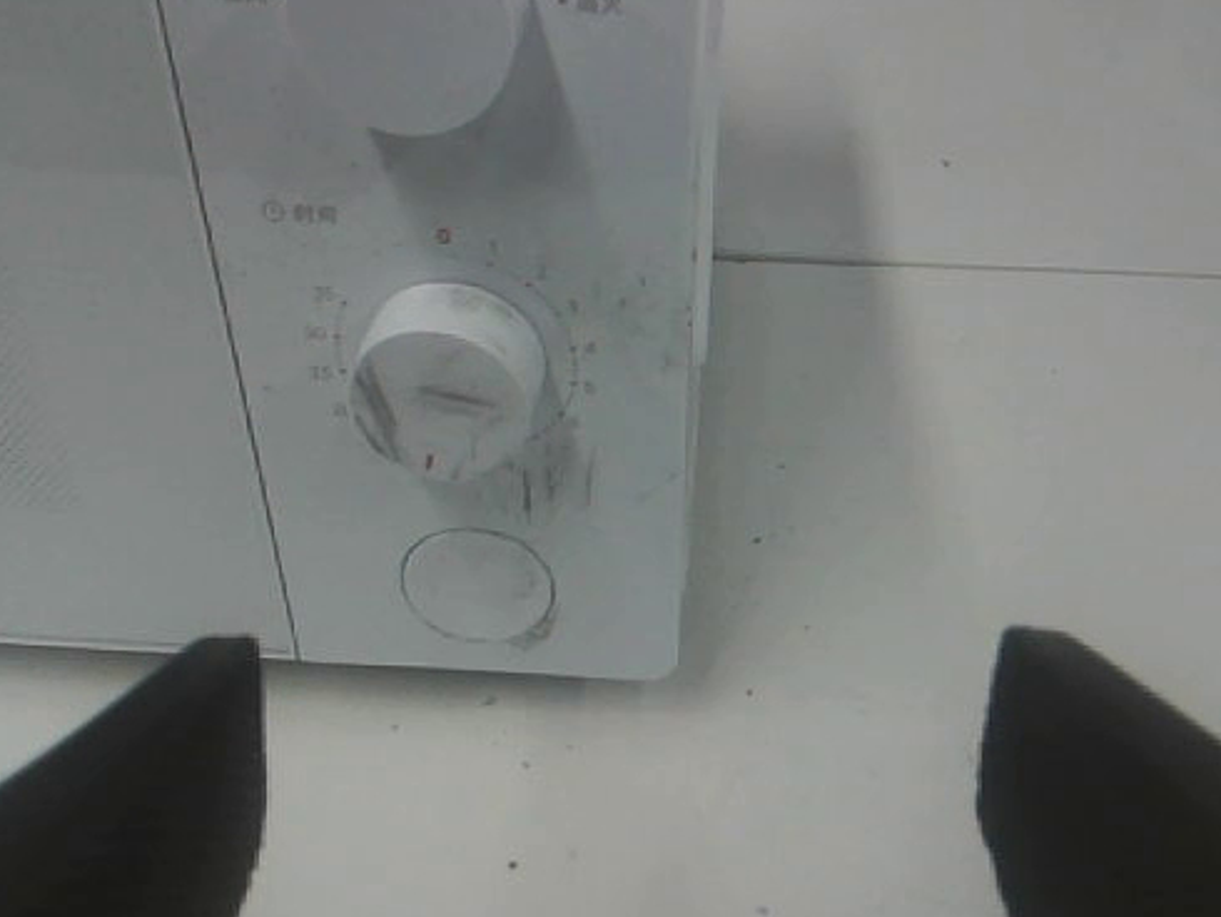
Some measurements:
If you stood where the camera is, facing the same way, which way, right or left, would you turn your head to look straight at the timer knob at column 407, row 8?
Left.
Is a right pan the correct fix for the timer knob being off-centre?
No.
